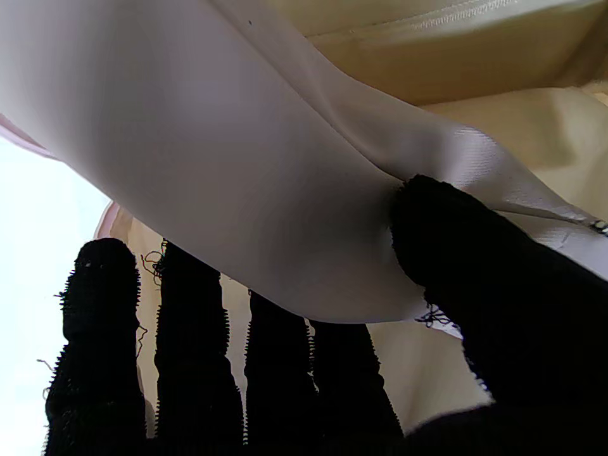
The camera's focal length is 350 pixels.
What is the distance between the camera and the spot at pixel 6,355? [metres] Round it. -> The camera is 0.35 m from the spot at pixel 6,355.
which is nearer, the spot at pixel 57,258 or the spot at pixel 318,158 -> That would be the spot at pixel 318,158.
For this image, determine the depth of the spot at pixel 580,49. [metres] Round it. -> That's 0.23 m.
Distance of the spot at pixel 7,234 from the lens? [metres] Round it. -> Approximately 0.36 m.
